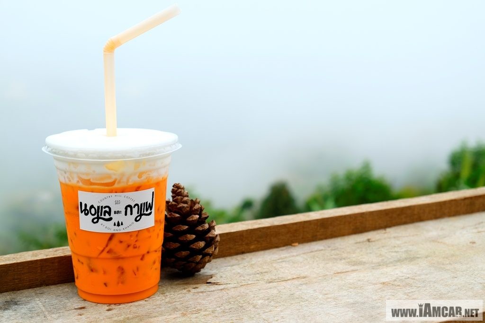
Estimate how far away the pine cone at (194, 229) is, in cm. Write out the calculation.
Opposite edges: (185, 188), (178, 272)
Real size ≈ 6.9 cm
Size in pixels = √((185 - 178)² + (272 - 188)²) = 84 px
Focal length ≈ 690 px
Distance from the camera = focal length × real size / size in pixels = 690 × 6.9 / 84 = 56.7 cm
